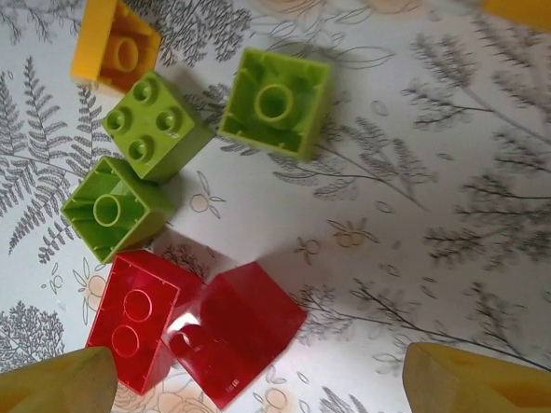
If one sentence says the orange-yellow plastic brick near <117, 50> is not left of centre and another says the orange-yellow plastic brick near <117, 50> is not right of centre, which sentence is correct, the first or the second?
the second
Should the camera pan right to bring the orange-yellow plastic brick near <117, 50> to the centre of the shot?
no
If the image were cropped to keep only x >= width / 2, would the green brick near <154, 126> be cut out?
yes
To drag the green brick near <154, 126> away from the centre of the photo, which way should it be pulled, left or right?
left
